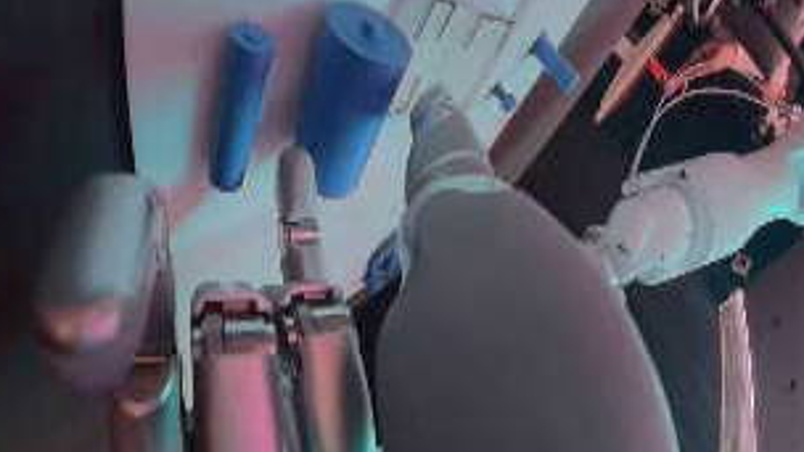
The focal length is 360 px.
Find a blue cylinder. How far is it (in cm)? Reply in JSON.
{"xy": [249, 51], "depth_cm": 9.6}
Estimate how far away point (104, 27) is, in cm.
6.7
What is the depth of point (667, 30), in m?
1.094
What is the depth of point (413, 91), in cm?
17.5
